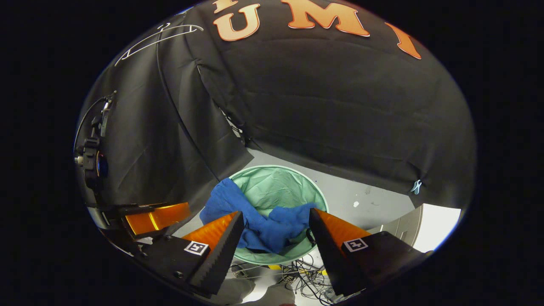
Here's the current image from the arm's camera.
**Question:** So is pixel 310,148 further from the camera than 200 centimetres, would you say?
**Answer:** no

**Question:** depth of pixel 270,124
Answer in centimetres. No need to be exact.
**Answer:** Estimated at 88 centimetres.

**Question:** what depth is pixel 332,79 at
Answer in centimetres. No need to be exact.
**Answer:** Somewhere near 48 centimetres.

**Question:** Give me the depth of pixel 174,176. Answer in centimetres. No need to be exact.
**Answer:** About 81 centimetres.

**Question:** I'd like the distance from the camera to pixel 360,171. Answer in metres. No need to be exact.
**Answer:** Depth: 0.83 metres.

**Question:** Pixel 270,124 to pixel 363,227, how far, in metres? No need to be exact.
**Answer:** Roughly 1.07 metres in a straight line.

